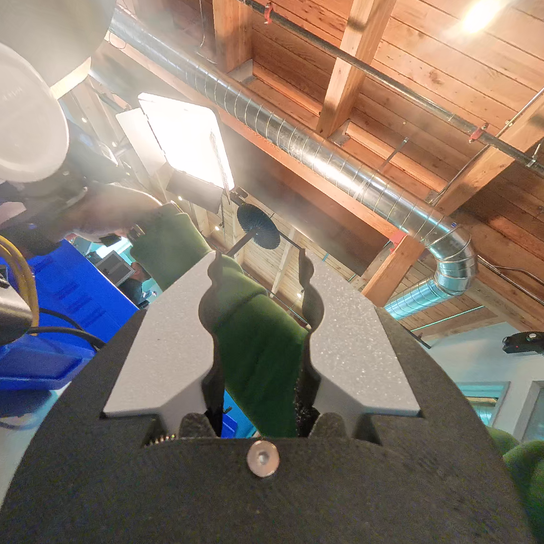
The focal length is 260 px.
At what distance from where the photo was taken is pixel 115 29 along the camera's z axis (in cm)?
266.8

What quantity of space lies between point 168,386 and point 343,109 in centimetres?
277.6

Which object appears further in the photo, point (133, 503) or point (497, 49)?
point (497, 49)

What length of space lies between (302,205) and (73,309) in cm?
253.6

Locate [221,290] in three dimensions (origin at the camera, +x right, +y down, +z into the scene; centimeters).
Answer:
(-6.1, 2.3, 31.2)

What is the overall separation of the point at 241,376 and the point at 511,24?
2.450 metres

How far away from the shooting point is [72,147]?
0.247 metres

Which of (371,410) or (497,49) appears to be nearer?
(371,410)

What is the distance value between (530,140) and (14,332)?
2313 mm

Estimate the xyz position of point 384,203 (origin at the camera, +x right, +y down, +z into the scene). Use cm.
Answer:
(83.0, -49.9, 201.5)

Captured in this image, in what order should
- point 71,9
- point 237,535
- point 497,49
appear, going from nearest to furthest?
point 237,535 < point 71,9 < point 497,49

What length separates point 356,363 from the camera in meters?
0.074

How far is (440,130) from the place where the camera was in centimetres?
218.9

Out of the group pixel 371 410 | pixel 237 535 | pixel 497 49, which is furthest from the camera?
pixel 497 49

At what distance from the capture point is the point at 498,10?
1.594 metres

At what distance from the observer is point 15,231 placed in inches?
9.54

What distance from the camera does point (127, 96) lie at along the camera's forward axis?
11.168ft

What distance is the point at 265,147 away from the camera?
2772 mm

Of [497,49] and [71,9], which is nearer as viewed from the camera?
[71,9]

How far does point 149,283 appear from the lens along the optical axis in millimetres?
2479

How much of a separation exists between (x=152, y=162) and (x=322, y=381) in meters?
0.885

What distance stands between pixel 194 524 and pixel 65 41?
2.263 feet

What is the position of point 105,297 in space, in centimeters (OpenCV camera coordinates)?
(-19.1, 3.0, 29.4)
